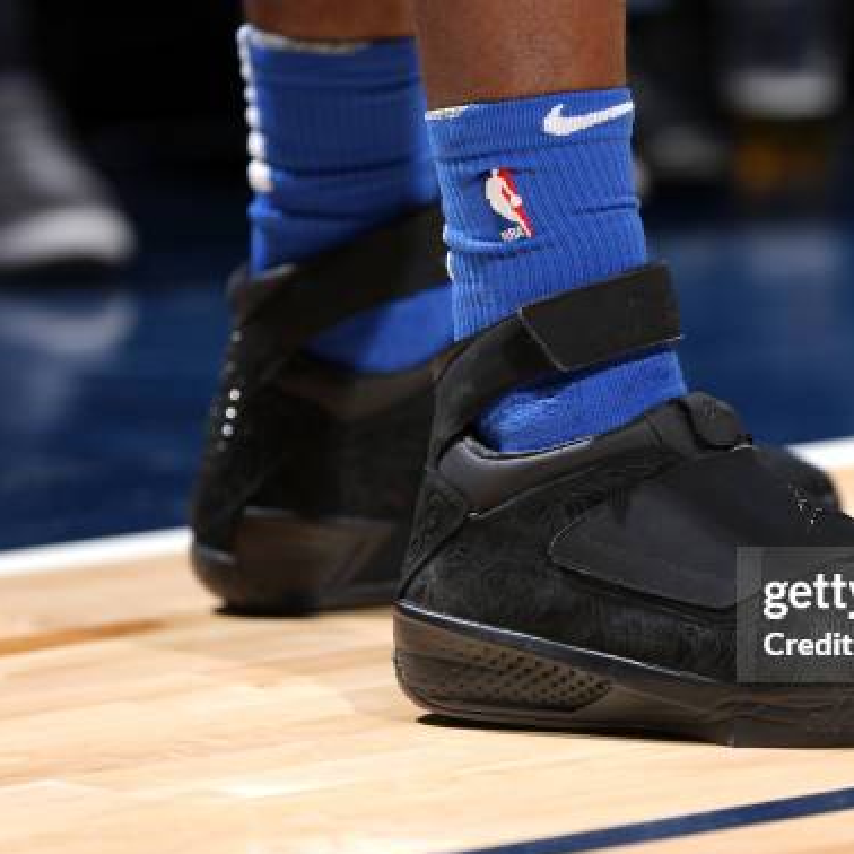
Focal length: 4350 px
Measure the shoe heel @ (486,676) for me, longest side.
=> ~0.10m
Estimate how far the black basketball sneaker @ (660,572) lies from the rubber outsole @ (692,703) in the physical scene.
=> ~0.06m
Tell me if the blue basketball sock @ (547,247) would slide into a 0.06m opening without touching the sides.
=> no
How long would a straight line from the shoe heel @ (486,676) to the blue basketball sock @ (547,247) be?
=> ~0.20m
